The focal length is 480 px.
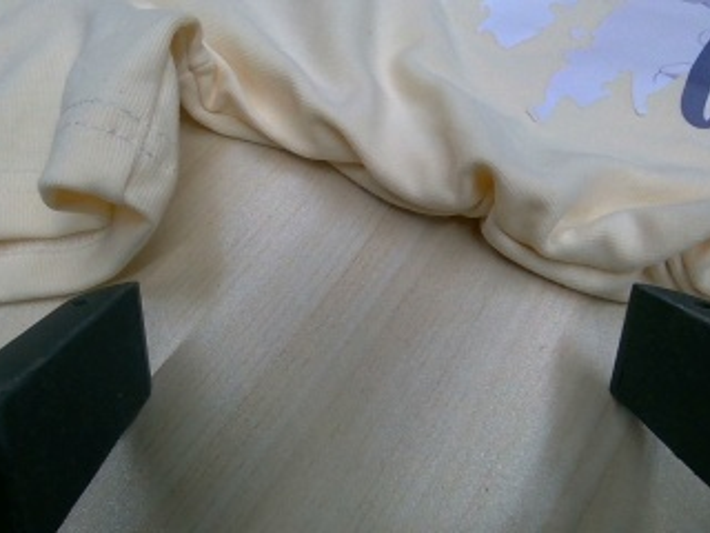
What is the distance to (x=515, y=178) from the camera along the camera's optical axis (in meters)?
0.10

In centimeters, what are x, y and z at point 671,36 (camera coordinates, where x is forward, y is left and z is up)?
(14.3, -9.2, 6.7)

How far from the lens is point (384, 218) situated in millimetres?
114

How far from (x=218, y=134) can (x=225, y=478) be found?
83 mm

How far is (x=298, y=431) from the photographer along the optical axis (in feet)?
0.30

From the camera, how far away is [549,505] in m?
0.09

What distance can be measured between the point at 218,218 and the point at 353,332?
1.67 inches

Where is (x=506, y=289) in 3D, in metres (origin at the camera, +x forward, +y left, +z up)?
(0.107, -0.033, -0.005)

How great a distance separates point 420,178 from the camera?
0.350 feet

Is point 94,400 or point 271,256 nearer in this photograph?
point 94,400

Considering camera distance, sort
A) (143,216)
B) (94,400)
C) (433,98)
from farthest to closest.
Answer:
(433,98) → (143,216) → (94,400)

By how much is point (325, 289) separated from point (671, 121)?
102 millimetres

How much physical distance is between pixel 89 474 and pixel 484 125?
0.322ft

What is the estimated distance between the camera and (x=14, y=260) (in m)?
0.10

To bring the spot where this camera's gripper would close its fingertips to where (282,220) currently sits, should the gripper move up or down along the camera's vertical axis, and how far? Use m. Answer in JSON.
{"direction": "up", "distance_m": 0.018}

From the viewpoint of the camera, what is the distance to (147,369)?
0.08 m

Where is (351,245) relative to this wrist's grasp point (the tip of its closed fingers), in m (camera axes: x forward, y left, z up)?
(-0.003, 0.006, 0.012)

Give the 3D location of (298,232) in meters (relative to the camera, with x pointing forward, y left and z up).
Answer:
(0.112, 0.013, 0.008)

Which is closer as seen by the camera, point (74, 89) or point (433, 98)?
point (74, 89)

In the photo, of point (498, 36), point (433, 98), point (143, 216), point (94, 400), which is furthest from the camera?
point (498, 36)

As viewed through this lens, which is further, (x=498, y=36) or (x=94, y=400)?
(x=498, y=36)

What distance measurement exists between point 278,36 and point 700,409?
0.395ft

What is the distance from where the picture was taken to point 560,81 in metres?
0.13

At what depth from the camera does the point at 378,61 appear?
0.12 m

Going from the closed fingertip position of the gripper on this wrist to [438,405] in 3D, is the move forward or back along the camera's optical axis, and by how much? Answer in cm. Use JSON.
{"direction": "back", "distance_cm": 1.8}

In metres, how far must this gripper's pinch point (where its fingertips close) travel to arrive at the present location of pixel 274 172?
0.04

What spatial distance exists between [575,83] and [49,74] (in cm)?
14.1
